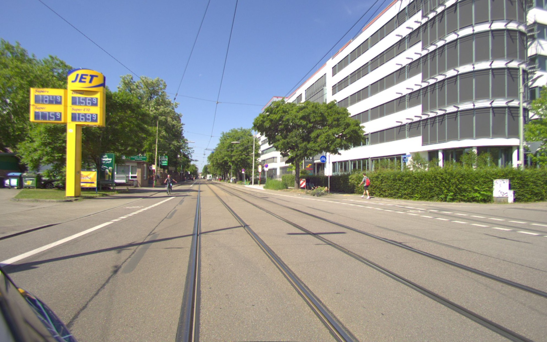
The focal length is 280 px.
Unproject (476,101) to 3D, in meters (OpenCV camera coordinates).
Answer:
(17.13, -5.50, 23.51)

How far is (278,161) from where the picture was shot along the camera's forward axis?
3115 inches

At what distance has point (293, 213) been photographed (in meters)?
12.5

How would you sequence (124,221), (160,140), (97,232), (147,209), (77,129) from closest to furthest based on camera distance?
(97,232) → (124,221) → (147,209) → (77,129) → (160,140)

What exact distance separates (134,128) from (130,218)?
71.4 feet

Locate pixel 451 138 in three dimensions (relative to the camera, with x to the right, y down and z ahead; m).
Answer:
(15.95, -2.68, 24.91)

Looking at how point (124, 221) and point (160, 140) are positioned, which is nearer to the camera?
point (124, 221)

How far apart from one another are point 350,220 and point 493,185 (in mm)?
12071

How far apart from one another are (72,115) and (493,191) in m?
25.9

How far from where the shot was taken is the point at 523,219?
10.9 meters

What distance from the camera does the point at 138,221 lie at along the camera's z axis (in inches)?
394

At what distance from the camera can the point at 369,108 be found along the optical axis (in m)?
36.9

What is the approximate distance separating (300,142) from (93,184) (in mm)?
16604

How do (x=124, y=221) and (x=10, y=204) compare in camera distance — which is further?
(x=10, y=204)

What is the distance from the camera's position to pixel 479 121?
23408mm

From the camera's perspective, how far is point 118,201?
18.6 m

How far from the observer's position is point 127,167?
3813 cm

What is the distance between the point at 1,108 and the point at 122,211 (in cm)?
3325

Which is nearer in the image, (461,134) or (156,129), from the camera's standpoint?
(461,134)

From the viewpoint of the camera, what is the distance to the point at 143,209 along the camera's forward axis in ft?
45.6

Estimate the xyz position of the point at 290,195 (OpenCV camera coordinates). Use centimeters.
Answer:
(190, 224, 2542)

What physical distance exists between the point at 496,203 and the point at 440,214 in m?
7.21

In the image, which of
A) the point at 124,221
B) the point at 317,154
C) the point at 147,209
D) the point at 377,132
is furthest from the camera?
the point at 377,132
